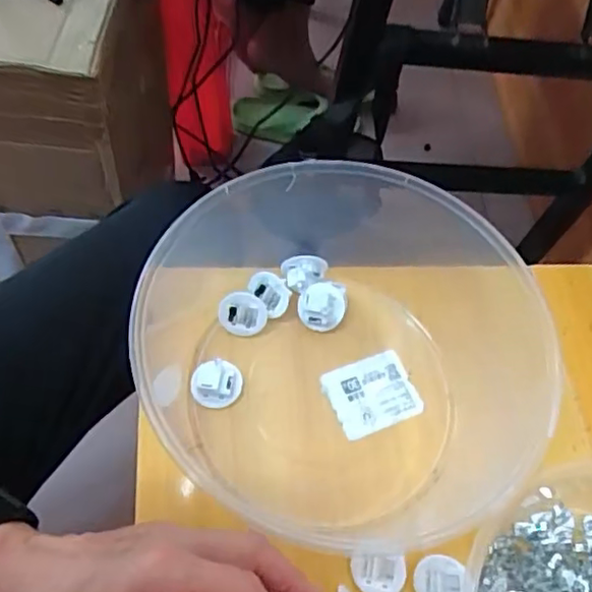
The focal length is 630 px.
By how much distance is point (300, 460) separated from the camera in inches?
15.63

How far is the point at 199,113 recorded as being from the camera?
958mm

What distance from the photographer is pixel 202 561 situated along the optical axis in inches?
11.93

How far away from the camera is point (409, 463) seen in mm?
403

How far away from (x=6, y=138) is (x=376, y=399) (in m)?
0.458

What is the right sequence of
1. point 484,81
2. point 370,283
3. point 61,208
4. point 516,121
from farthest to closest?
point 516,121 → point 484,81 → point 61,208 → point 370,283

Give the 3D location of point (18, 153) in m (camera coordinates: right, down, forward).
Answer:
(-0.283, -0.146, 0.649)

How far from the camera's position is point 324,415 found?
413mm

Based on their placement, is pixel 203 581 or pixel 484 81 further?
pixel 484 81

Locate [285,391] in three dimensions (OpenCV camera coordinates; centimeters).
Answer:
(-0.7, 6.3, 41.9)

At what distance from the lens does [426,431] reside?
41.6 cm

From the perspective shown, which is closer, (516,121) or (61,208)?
(61,208)

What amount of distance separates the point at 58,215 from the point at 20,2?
23.7cm

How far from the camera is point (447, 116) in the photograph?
1300mm

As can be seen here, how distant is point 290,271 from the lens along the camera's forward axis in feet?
1.449

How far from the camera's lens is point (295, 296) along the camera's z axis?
0.438 metres

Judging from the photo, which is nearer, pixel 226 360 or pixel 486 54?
pixel 226 360

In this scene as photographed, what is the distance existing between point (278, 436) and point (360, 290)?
125 mm

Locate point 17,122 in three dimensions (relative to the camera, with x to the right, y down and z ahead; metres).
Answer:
(-0.267, -0.167, 0.611)

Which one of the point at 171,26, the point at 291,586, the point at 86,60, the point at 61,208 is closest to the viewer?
the point at 291,586

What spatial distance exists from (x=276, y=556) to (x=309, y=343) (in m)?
0.152

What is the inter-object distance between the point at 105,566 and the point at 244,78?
1.029 m

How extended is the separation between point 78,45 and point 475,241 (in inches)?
15.67
